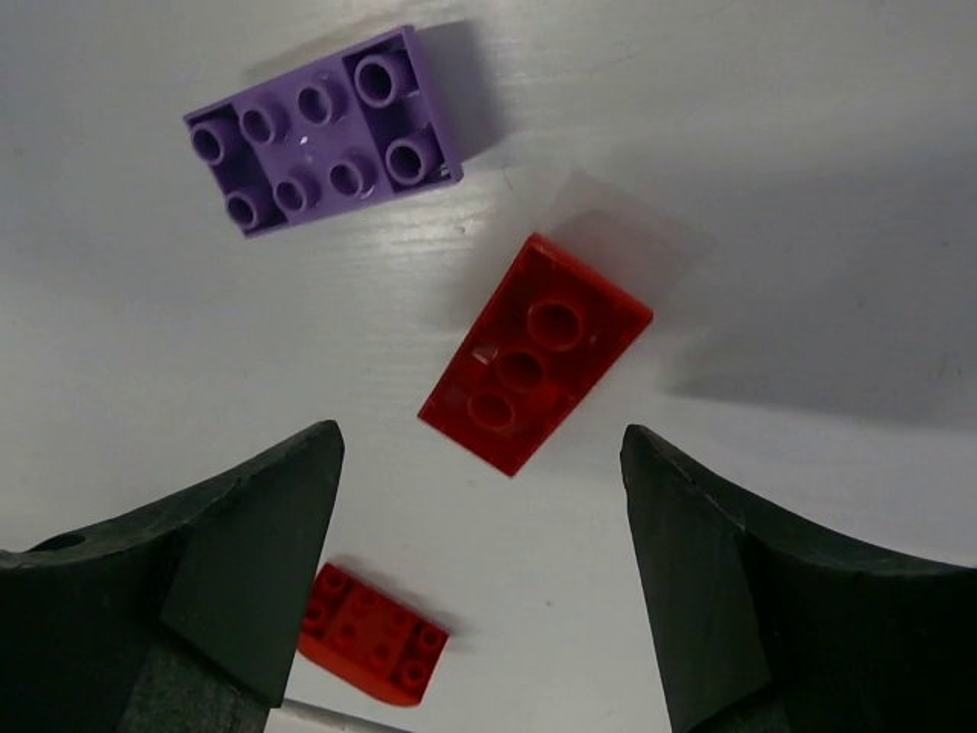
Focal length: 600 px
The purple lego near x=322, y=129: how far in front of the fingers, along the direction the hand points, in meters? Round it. about 0.04 meters
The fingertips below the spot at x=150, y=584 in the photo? no
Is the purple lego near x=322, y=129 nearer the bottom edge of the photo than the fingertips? no
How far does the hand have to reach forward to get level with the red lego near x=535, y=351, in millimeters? about 12 millimeters
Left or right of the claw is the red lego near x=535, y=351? right
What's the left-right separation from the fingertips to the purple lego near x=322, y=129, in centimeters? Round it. 3 centimeters to the left
